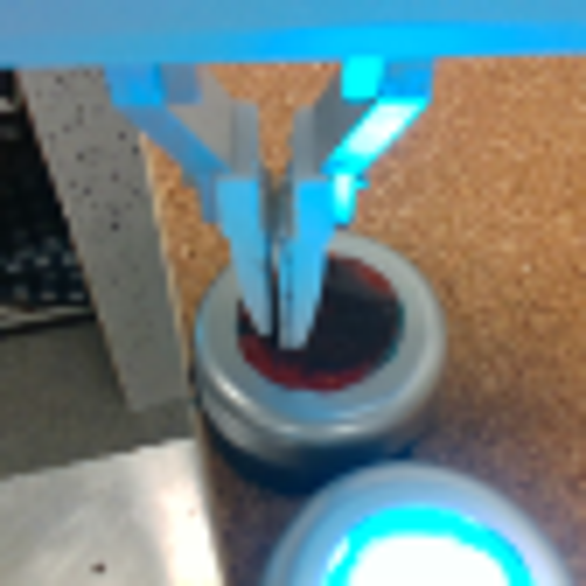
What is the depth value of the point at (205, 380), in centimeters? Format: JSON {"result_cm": 18.3}
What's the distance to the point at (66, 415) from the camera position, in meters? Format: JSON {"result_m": 1.600}
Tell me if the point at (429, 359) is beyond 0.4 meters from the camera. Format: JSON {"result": false}
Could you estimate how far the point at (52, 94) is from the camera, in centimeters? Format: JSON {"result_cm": 98.2}
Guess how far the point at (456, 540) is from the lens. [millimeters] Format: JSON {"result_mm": 153}
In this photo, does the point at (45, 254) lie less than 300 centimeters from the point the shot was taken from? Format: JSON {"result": true}
